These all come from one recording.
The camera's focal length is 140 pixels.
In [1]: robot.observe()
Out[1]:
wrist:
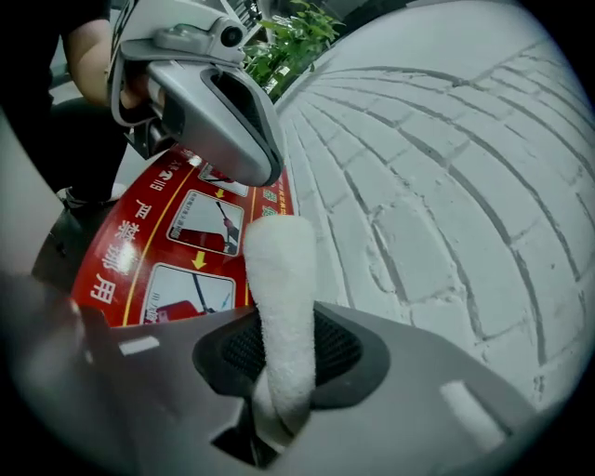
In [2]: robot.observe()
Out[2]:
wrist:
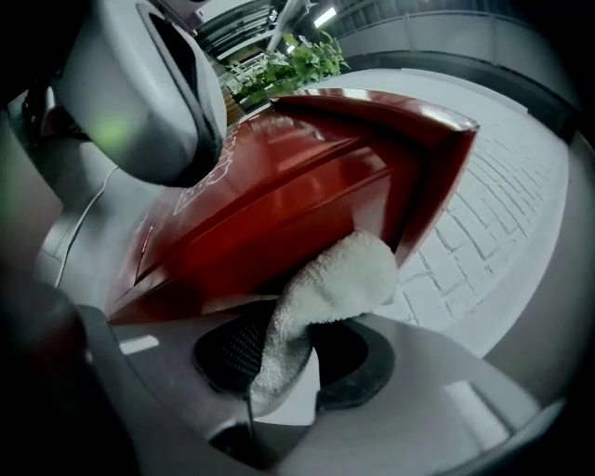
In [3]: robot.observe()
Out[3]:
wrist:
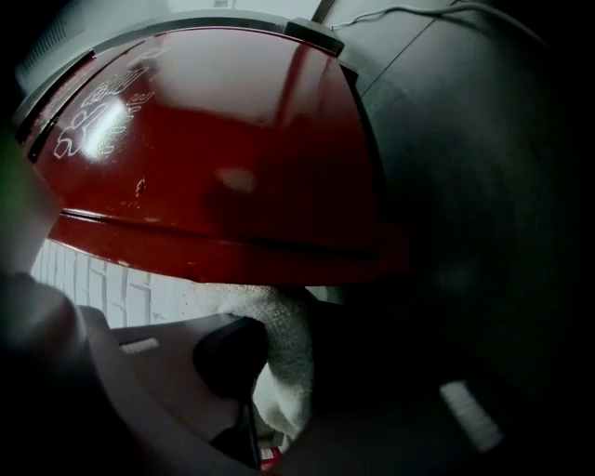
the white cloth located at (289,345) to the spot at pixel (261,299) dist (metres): 0.035
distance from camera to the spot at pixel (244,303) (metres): 0.082
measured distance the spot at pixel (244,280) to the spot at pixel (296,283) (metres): 0.028
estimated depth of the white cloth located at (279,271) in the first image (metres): 0.082
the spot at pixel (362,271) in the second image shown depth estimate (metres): 0.071
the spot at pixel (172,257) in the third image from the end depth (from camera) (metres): 0.082
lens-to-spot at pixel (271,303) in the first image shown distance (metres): 0.075
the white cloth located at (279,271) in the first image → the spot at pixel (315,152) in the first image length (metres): 0.361
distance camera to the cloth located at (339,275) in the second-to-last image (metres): 0.071
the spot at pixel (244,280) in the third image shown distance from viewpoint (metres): 0.069
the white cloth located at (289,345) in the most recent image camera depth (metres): 0.075
